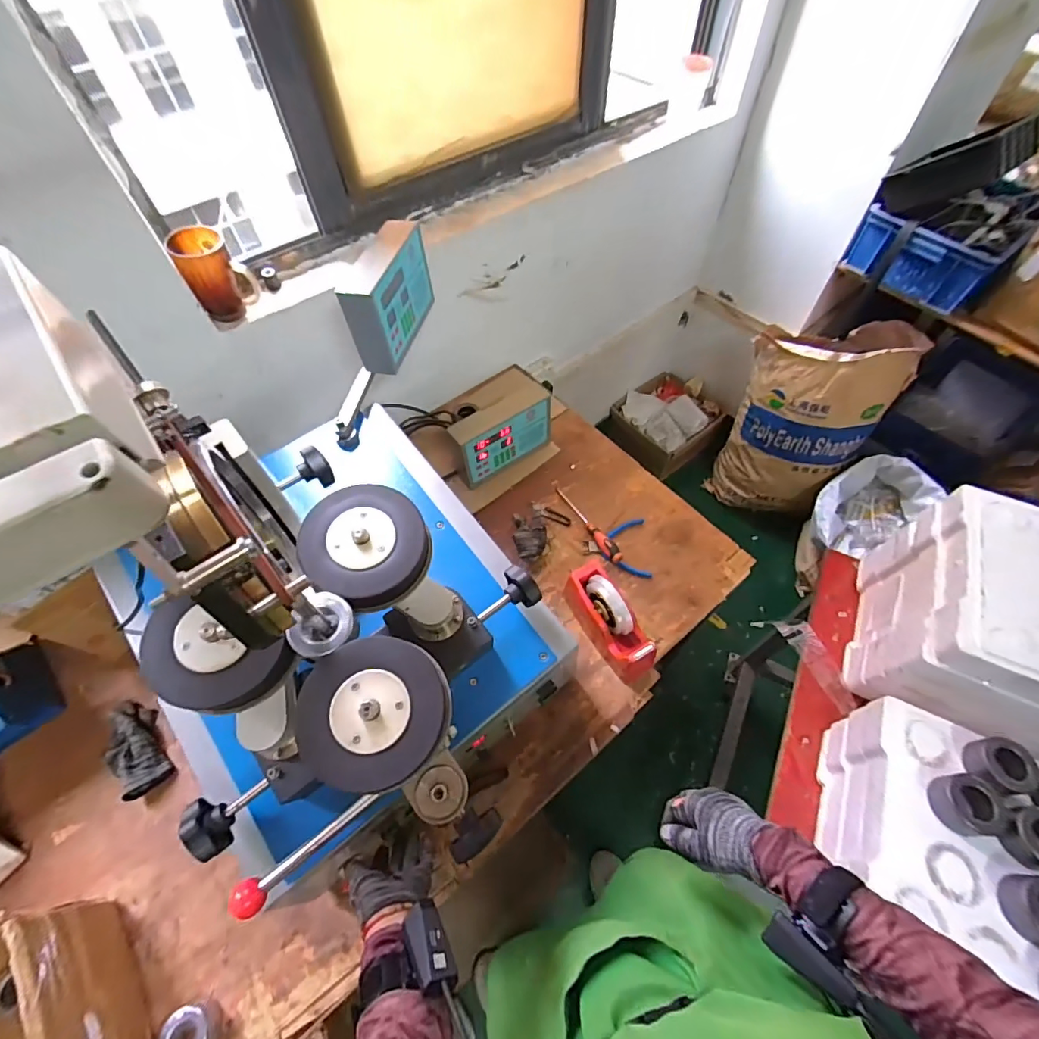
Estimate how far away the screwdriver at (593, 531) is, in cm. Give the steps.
Edges: (555, 489), (621, 560)
Real size across the line of sight ≈ 20.5 cm
Apparent size = √((621 − 555)² + (560 − 489)²) = 97 px
Focal length ≈ 480 px
Depth = focal length × real size ÷ apparent size = 480 × 20.5 ÷ 97 = 101.4 cm
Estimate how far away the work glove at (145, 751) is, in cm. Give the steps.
Edges: (120, 705), (150, 792)
Real size across the line of sight ≈ 15.5 cm
Apparent size = √((150 − 120)² + (792 − 705)²) = 92 px
Depth = focal length × real size ÷ apparent size = 480 × 15.5 ÷ 92 = 80.9 cm
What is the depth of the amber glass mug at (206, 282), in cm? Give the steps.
Edges: (179, 227), (245, 319)
Real size across the line of sight ≈ 18.2 cm
Apparent size = √((245 − 179)² + (319 − 227)²) = 113 px
Depth = focal length × real size ÷ apparent size = 480 × 18.2 ÷ 113 = 77.3 cm
